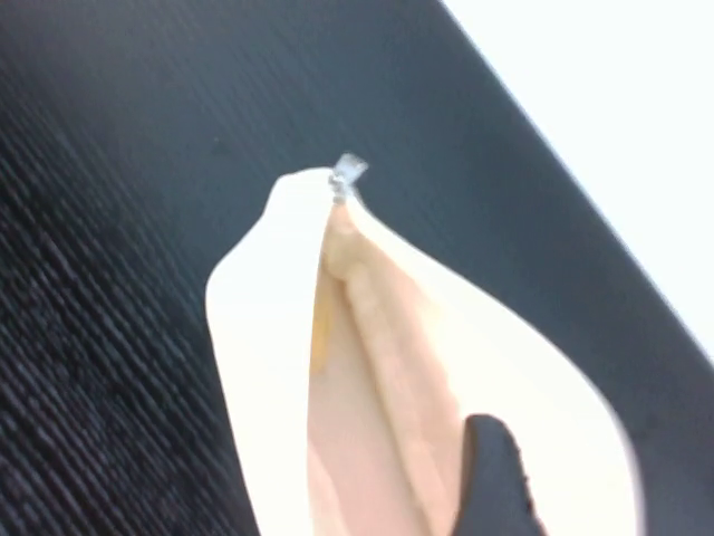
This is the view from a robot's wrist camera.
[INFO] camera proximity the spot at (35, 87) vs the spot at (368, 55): the spot at (35, 87)
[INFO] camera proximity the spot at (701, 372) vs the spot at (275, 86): the spot at (275, 86)
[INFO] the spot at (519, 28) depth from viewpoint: 0.31 metres
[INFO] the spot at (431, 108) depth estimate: 0.29 metres
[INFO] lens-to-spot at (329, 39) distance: 0.28 metres
